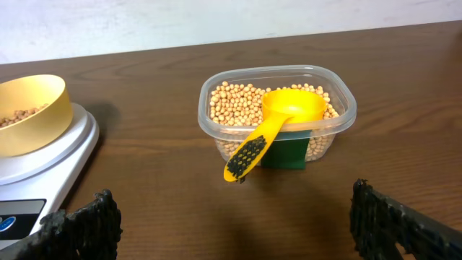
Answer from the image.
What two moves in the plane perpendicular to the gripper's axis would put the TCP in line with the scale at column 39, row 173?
Left 213 millimeters / down 82 millimeters
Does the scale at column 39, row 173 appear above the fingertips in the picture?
Yes
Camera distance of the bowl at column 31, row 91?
About 309 millimeters
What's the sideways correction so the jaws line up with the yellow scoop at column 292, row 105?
Right 70 millimeters
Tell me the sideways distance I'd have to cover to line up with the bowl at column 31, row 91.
Left 265 millimeters
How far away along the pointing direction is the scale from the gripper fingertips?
About 142 millimeters
